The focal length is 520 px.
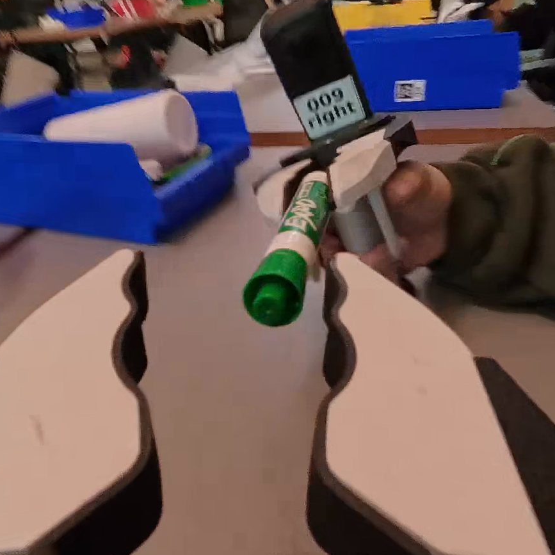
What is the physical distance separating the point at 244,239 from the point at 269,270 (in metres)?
0.343

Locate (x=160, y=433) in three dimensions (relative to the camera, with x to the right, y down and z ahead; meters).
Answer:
(-0.066, 0.088, 0.282)

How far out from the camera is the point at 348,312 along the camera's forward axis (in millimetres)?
104

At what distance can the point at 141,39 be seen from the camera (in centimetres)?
353.6

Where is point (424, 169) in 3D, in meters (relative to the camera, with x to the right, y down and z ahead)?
(0.083, -0.061, 0.308)

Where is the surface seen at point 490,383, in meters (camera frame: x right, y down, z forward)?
(0.035, 0.018, 0.088)

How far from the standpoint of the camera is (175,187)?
1.578ft

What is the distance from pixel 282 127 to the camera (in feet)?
2.600

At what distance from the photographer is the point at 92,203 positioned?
0.489m

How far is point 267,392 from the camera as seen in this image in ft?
1.013

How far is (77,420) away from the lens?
76 millimetres

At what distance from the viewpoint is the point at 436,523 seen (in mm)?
65

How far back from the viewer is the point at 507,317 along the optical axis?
14.41 inches
